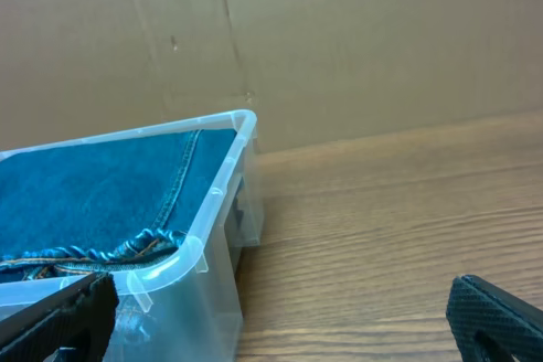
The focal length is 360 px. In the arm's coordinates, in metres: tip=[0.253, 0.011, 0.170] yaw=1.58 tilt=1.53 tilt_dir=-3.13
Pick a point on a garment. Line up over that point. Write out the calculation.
Garment: pixel (67, 211)
Going straight down, the gripper lands: below the image
Gap right in the image ≈ -0.201 m
Gap up in the image ≈ 0.186 m
Image right, in the arm's axes = (cos(yaw), sin(yaw)) = (cos(1.58), sin(1.58)) = (-0.009, 1.000)
Image up, in the arm's axes = (-sin(yaw), cos(yaw)) = (-1.000, -0.009)
Move = gap right × image right + gap up × image up = -0.201 × (-0.009, 1.000) + 0.186 × (-1.000, -0.009) = (-0.184, -0.203) m
Goal = tip + move = (0.253, 0.011) + (-0.184, -0.203) = (0.069, -0.192) m
Distance to move = √((-0.184)² + (-0.203)²) = 0.274 m
Already lined up (within 0.02 m)? 0.274 ≥ 0.02, so no
